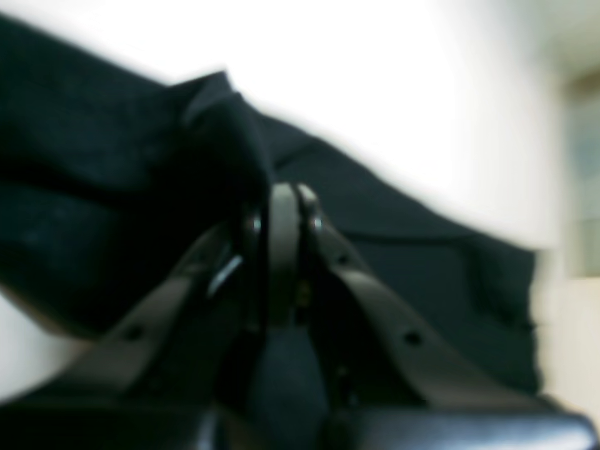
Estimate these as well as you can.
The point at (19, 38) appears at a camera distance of fourteen centimetres.
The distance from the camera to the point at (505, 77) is fifty-one centimetres.
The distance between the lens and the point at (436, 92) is thirty-seven centimetres.
